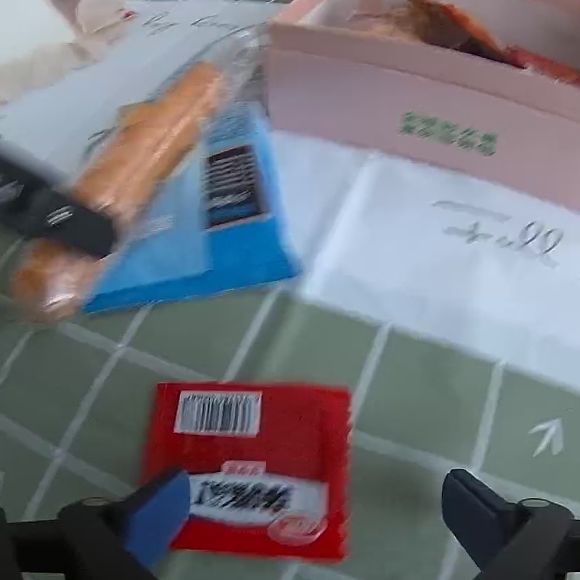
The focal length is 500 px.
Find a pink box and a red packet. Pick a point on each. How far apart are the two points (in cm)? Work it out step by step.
Pink box: at (539, 136), depth ≈ 20.6 cm
Red packet: at (262, 452), depth ≈ 16.4 cm
Offset across the image ≈ 18.5 cm
Depth offset = 20.6 − 16.4 = 4.2 cm
Straight-line distance = √(offset across the image² + depth offset²) = √(18.5² + 4.2²) = 19.0 cm
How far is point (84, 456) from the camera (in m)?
0.17
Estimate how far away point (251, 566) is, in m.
0.15
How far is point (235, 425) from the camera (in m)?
0.17
